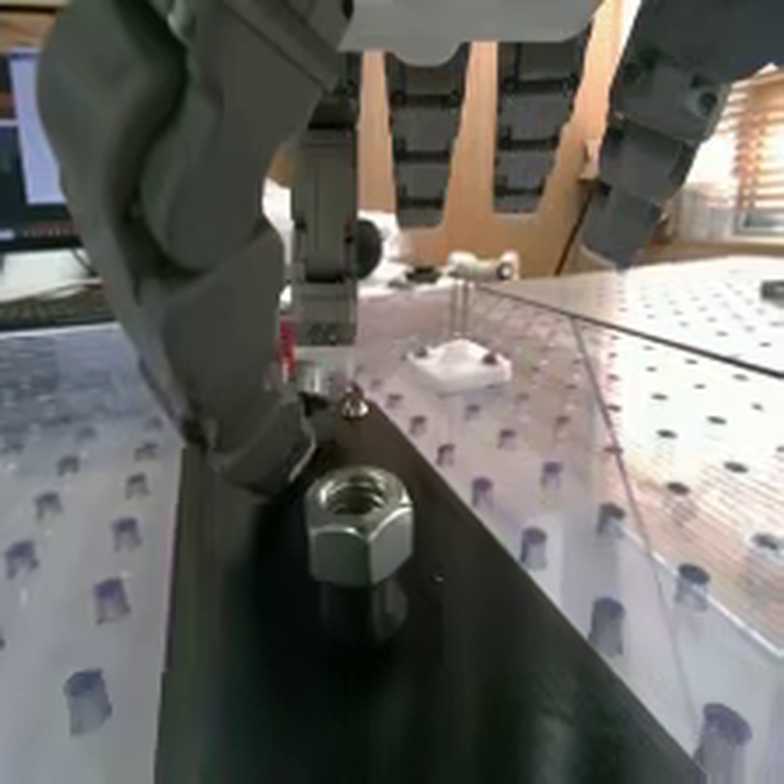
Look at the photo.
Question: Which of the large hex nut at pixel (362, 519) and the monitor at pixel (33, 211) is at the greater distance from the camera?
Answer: The monitor

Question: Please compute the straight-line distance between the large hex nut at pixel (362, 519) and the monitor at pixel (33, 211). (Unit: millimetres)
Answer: Approximately 1069 mm

